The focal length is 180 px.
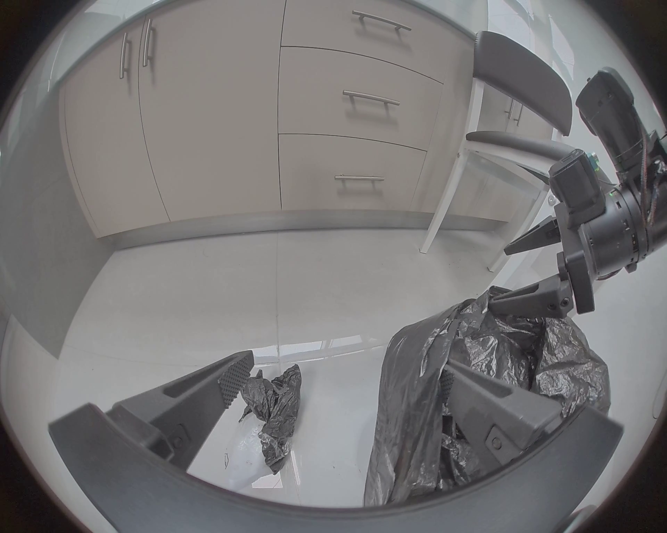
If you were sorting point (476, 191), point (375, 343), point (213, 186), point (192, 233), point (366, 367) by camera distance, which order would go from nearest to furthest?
point (366, 367), point (375, 343), point (213, 186), point (192, 233), point (476, 191)

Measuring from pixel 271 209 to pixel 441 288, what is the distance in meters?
0.58

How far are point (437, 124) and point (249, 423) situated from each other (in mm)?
861

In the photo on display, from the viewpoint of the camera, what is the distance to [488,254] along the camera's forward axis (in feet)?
2.30

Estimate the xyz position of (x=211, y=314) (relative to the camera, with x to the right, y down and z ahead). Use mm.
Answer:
(-289, 113, 371)

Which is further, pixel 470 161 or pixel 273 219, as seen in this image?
pixel 273 219

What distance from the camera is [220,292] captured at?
419 millimetres

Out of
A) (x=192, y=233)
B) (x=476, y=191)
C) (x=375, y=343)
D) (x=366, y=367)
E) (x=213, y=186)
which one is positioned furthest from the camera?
(x=476, y=191)

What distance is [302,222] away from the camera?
63.8 cm

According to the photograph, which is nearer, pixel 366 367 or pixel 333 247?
pixel 366 367

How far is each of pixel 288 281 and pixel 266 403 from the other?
1.040 ft

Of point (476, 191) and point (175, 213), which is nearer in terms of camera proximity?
point (175, 213)

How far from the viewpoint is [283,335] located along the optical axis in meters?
0.36

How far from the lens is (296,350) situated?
13.44 inches

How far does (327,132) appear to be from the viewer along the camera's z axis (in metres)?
0.40

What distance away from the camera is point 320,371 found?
31.5 centimetres

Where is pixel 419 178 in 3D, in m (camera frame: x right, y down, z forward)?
(0.296, -0.303, 0.540)

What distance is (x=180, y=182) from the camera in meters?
0.38

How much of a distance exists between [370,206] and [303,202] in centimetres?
22.6

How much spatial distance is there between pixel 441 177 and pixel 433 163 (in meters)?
0.07

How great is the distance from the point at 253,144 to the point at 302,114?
14.6cm

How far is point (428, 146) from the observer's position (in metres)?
0.46

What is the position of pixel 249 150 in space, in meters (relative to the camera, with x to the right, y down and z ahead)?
(-0.215, -0.301, 0.387)
